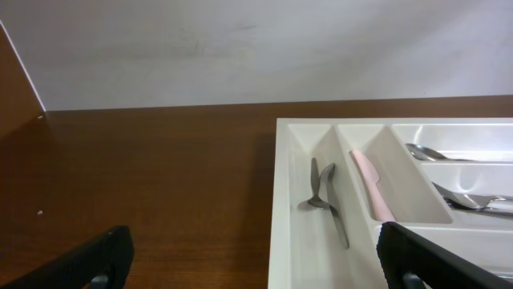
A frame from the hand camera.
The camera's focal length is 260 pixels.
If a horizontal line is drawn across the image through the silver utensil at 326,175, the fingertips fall below it.
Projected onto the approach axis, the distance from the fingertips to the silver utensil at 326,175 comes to 0.246 metres.
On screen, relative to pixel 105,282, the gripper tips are higher.
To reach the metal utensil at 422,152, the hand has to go right.
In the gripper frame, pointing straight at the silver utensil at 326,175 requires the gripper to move down.
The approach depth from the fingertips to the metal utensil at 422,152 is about 0.282 metres.
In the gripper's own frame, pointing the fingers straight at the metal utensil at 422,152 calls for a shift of 0.255 metres to the right and 0.114 metres down.
